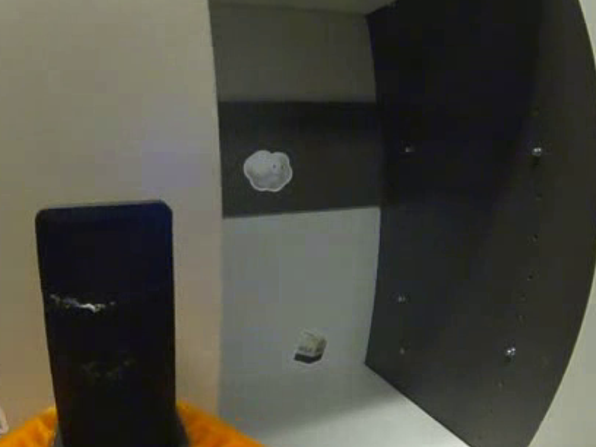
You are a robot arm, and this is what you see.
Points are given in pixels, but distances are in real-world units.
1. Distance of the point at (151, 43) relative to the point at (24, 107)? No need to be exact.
Approx. 4 cm
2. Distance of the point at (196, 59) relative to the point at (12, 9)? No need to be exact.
Approx. 6 cm
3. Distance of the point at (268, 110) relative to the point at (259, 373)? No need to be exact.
Approx. 30 cm
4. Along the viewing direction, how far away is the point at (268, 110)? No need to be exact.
Approx. 42 cm
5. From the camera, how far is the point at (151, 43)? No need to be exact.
Approx. 12 cm
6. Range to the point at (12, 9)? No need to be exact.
Approx. 10 cm
